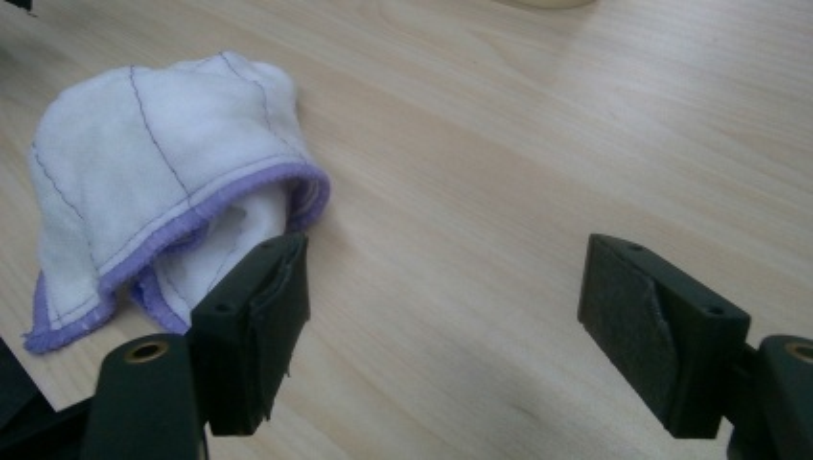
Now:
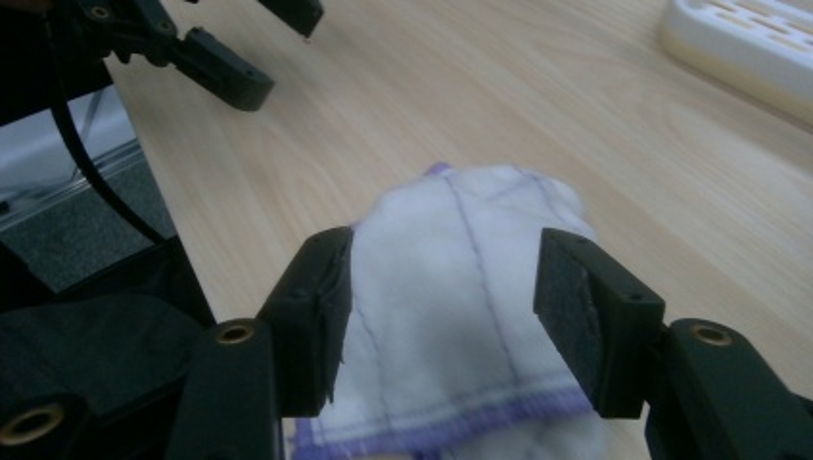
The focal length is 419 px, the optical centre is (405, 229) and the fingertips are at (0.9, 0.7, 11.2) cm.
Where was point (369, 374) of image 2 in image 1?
[83, 245]
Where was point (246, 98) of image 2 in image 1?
out of view
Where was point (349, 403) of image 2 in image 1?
[81, 283]
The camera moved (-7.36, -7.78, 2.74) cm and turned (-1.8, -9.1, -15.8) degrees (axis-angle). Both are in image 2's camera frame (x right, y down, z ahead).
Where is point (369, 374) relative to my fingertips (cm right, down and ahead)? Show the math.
In image 1: (83, 245)
Lens distortion: small
Without the rotation = (83, 245) rotated by (1.8, 9.1, 15.8) degrees = (185, 160)
Parallax in y = 160 - 374 = -214 px
Pixels from centre = 160 - 229 = -69 px
Depth = (focal length · move down - pixels from centre · move ahead) / parallax = (419 · (-7.78) - (-69) · 2.74) / (-214) = (-3259.82 - (-189.06)) / (-214) = -3070.76 / (-214) = 14.3 cm
Right of the camera = (x - centre x) · depth / focal length = (369 - 405) · 14.3 / 419 = -1.2 cm
Down from the camera = (y - centre y) · depth / focal length = (374 - 229) · 14.3 / 419 = 4.9 cm
From the fingertips = (right, down, depth) - fingertips = (-1.2, 4.9, 14.3) - (0.9, 0.7, 11.2) = (-2.1, 4.2, 3.1) cm
If I closed now, would that point be between the fingertips? no
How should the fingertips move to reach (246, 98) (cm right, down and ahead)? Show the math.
In image 1: out of view, so can't triangulate
Depth ≈ 18.2 cm
Right of the camera = (x - centre x) · depth / focal length = (246 - 405) · 18.2 / 419 = -6.9 cm
Down from the camera = (y - centre y) · depth / focal length = (98 - 229) · 18.2 / 419 = -5.7 cm
From the fingertips = (right, down, depth) - fingertips = (-6.9, -5.7, 18.2) - (0.9, 0.7, 11.2) = (-7.8, -6.4, 7.0) cm
If I closed now, would that point be between the fingertips? no
